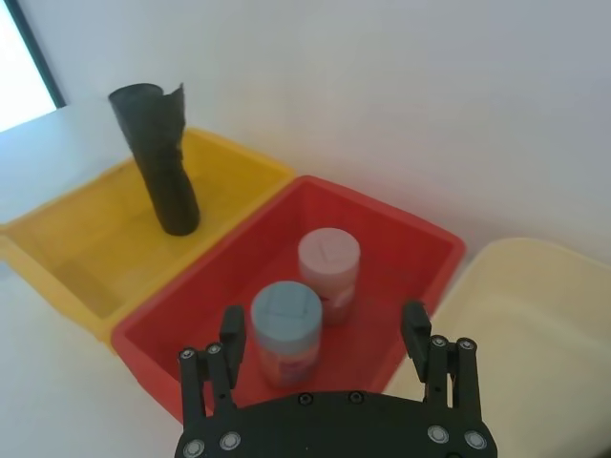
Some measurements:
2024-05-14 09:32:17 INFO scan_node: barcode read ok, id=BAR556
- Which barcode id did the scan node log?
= The logged barcode id is BAR556.
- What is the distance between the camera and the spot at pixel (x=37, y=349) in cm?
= 34.0
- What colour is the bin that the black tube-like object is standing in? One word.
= Yellow
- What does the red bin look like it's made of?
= Probably plastic
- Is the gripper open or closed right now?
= The gripper is open.
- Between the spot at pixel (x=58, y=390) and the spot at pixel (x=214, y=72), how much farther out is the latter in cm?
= 18.2
